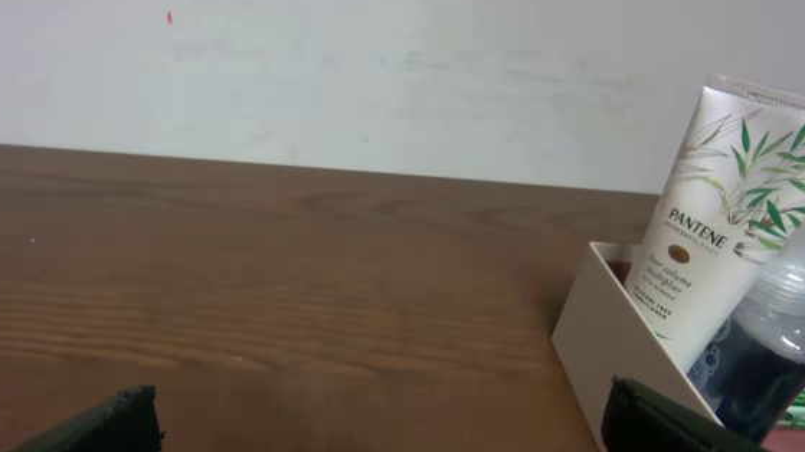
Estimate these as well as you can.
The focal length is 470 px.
### Which direction, left or right, aligns the end effector with the tube near (x=748, y=184)?
right

### Fingertips to the bottle near (x=763, y=356): how far in cm? Number only.
25.4

### Approach-axis distance from fingertips to the tube near (x=748, y=184), please. (Unit: cm) Number only.
13.6

